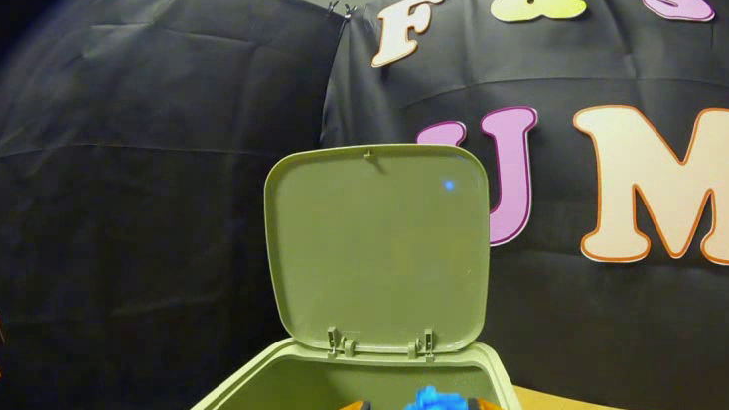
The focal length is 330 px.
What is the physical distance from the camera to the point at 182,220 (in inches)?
29.79

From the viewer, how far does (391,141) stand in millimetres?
871

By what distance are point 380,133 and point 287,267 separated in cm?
67.6

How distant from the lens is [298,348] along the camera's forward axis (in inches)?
12.15

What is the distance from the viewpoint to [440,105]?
0.764 m

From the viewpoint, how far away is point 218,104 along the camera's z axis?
83.6cm

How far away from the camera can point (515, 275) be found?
575 mm

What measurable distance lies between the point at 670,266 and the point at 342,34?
1392 mm

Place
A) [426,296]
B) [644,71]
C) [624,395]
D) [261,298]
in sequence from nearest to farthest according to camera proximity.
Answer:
1. [426,296]
2. [624,395]
3. [644,71]
4. [261,298]

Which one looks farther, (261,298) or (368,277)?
(261,298)

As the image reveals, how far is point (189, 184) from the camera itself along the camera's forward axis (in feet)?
2.549

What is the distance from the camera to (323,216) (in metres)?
0.307

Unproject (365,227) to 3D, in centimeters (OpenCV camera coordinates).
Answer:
(0.1, 2.4, 29.9)

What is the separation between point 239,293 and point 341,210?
0.684 m

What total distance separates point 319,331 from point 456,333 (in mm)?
144

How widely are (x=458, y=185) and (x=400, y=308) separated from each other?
14.5 cm

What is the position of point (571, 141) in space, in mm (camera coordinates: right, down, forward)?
(389, -160, 517)

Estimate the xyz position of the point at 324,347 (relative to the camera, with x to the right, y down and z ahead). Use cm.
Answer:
(-4.8, 16.7, 30.3)

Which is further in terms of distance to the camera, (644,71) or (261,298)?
(261,298)

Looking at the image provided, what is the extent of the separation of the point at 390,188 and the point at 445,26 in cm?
80.9

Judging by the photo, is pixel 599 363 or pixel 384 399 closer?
pixel 384 399

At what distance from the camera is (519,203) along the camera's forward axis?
58.6 centimetres

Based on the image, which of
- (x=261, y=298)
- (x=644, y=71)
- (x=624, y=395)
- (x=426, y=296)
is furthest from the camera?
(x=261, y=298)
